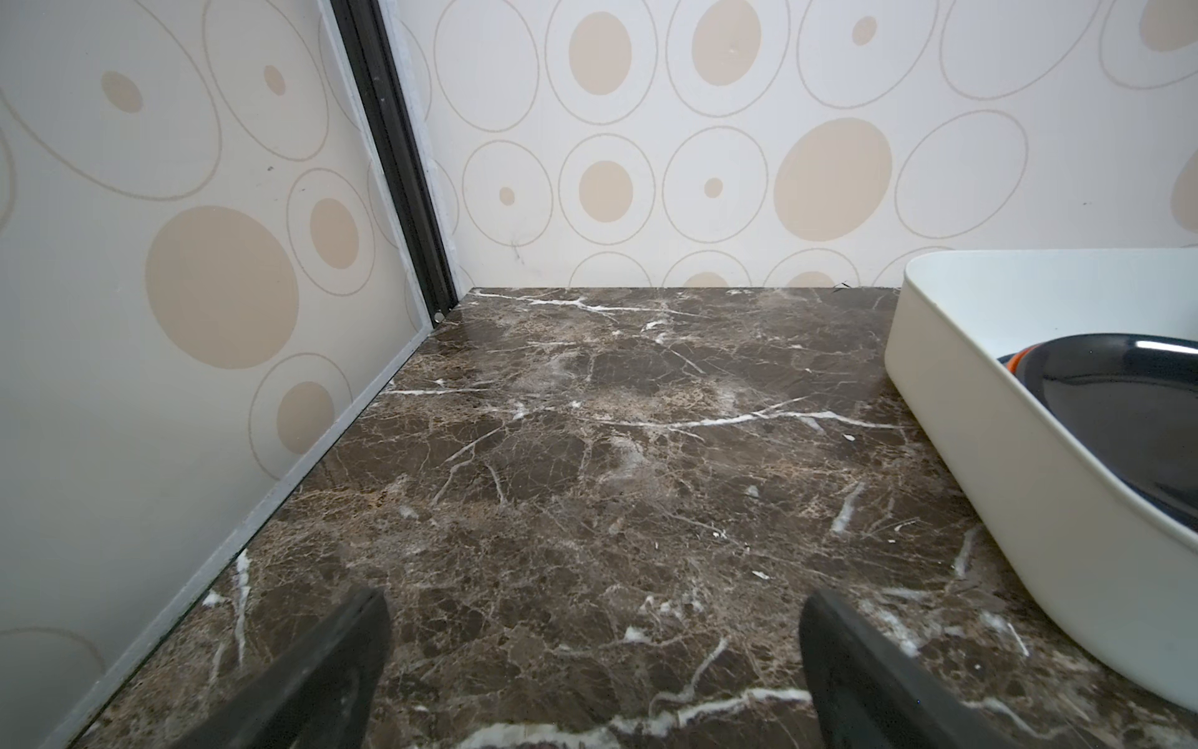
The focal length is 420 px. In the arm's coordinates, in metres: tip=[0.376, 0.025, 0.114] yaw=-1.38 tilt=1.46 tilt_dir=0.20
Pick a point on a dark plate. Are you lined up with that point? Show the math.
Dark plate: at (1067, 370)
Spot straight below the gripper: below the picture
Gap right in the picture ≈ 0.253 m
Gap up in the picture ≈ 0.134 m
Picture right, in the arm's axes = (cos(yaw), sin(yaw)) = (cos(-1.38), sin(-1.38)) = (0.190, -0.982)
Picture up, in the arm's axes = (-sin(yaw), cos(yaw)) = (0.982, 0.190)
Move = gap right · picture right + gap up · picture up = 0.253 · (0.190, -0.982) + 0.134 · (0.982, 0.190) = (0.180, -0.223) m
Target = tip + move = (0.376, 0.025) + (0.180, -0.223) = (0.556, -0.198) m
Length of the move = √(0.180² + (-0.223)²) = 0.287 m
Lined up (within 0.02 m)? 0.287 ≥ 0.02, so no
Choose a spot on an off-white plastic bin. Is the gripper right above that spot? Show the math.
Off-white plastic bin: at (1033, 510)
Spot straight below the gripper: below the picture
Gap right in the picture ≈ 0.185 m
Gap up in the picture ≈ 0.066 m
Picture right, in the arm's axes = (cos(yaw), sin(yaw)) = (cos(-1.38), sin(-1.38)) = (0.190, -0.982)
Picture up, in the arm's axes = (-sin(yaw), cos(yaw)) = (0.982, 0.190)
Move = gap right · picture right + gap up · picture up = 0.185 · (0.190, -0.982) + 0.066 · (0.982, 0.190) = (0.100, -0.169) m
Target = tip + move = (0.376, 0.025) + (0.100, -0.169) = (0.476, -0.144) m
Length of the move = √(0.100² + (-0.169)²) = 0.196 m
Lined up (within 0.02 m)? 0.196 ≥ 0.02, so no
